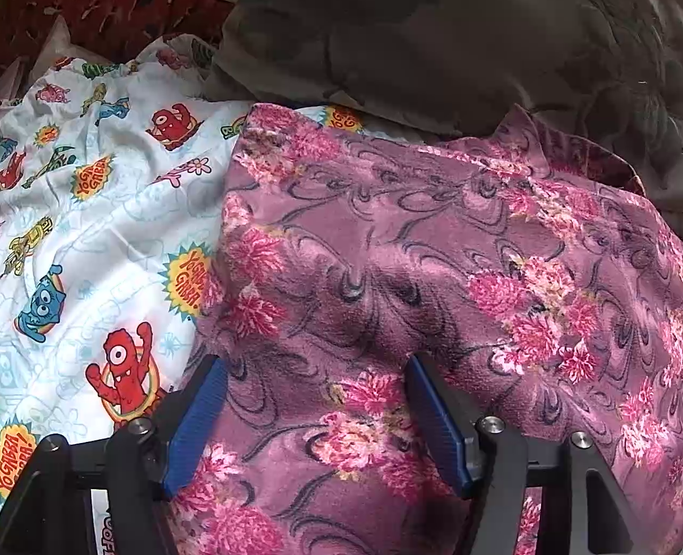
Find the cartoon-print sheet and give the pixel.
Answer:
[37, 222]

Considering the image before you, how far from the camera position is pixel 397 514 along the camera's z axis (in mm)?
86

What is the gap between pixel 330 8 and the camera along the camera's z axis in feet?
0.531

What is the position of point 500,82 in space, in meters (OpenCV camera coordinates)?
(0.104, -0.124, 0.167)

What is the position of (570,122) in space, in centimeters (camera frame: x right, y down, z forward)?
(16.2, -10.7, 17.1)

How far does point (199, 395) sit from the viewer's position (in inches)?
3.43

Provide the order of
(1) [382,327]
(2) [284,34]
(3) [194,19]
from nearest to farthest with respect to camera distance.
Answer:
(1) [382,327] < (2) [284,34] < (3) [194,19]

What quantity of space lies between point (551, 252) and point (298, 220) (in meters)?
0.127

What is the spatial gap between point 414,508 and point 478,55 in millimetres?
233

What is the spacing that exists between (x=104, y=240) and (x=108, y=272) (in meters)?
0.021

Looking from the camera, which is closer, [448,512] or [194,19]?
[448,512]

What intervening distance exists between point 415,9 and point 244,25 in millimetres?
140

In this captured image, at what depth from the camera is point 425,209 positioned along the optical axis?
0.150 metres

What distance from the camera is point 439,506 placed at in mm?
86

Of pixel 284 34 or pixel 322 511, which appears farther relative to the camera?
pixel 284 34

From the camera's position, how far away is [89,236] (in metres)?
0.146

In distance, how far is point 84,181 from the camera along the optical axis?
18.2cm

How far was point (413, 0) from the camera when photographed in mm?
145
